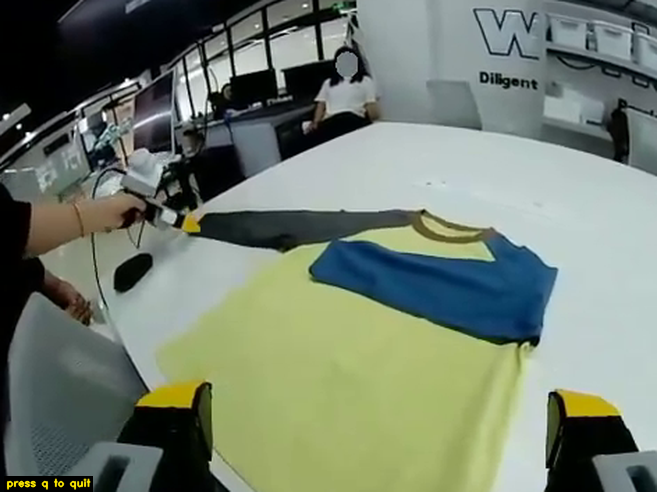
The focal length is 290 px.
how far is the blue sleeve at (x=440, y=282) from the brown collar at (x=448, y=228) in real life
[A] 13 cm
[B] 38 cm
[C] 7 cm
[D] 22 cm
A
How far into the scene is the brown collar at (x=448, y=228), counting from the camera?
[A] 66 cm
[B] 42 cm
B
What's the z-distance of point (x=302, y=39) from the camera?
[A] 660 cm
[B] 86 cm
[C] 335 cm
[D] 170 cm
C
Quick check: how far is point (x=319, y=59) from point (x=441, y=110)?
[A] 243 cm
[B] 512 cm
A
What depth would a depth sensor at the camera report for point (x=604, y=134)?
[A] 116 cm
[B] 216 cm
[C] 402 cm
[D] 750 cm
A
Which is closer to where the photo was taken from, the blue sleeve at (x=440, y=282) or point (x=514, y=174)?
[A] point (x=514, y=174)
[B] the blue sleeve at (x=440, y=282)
B
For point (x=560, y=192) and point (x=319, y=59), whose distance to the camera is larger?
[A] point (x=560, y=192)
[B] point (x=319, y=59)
B
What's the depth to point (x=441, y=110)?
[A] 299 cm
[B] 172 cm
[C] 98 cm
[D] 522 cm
B
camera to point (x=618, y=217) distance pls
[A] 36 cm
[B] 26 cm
A
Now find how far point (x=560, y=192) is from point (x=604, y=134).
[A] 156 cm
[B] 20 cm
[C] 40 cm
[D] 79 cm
A
